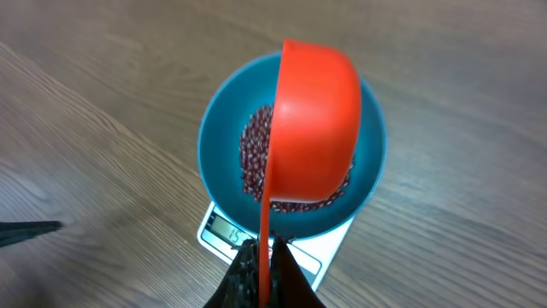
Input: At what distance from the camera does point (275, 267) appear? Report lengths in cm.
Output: 7.3 cm.
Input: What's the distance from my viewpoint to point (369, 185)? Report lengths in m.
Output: 0.223 m.
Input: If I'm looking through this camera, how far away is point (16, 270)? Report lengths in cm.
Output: 42.7 cm.
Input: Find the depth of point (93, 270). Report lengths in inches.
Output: 15.3 in.
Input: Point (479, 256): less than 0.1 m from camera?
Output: No.
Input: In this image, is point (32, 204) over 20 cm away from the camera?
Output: Yes.
